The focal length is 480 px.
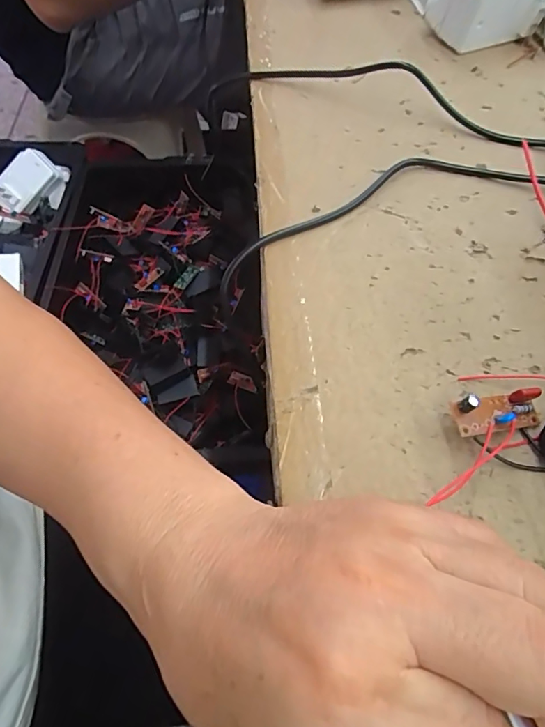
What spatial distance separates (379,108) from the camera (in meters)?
0.359

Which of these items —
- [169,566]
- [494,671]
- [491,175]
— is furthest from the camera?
[491,175]

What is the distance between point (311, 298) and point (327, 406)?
6.5cm

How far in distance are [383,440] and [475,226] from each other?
0.160 m

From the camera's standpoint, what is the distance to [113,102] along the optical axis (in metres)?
0.890

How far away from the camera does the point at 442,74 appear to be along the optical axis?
0.377m

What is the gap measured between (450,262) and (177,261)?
18.61 inches

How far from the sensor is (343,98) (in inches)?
14.51

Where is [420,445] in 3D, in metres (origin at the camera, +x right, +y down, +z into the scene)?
(0.067, 0.036, 0.212)

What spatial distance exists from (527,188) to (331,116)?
0.151 metres

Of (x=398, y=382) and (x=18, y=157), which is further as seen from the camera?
(x=18, y=157)

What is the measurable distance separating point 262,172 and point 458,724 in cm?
30.2

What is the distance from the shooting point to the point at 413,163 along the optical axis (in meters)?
0.319

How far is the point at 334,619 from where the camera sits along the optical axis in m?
0.107

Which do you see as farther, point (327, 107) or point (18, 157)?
point (18, 157)

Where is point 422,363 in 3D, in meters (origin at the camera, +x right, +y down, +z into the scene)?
(0.075, 0.000, 0.235)

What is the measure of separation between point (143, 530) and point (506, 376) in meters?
0.177

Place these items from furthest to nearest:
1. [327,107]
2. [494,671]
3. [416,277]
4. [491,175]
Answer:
[327,107], [491,175], [416,277], [494,671]

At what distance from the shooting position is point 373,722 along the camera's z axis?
98 millimetres

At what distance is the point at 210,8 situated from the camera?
752 mm

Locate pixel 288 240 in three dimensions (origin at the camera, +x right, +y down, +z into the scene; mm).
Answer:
(10, -72, 279)

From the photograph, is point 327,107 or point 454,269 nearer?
point 454,269

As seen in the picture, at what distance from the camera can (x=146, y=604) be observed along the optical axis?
147 millimetres
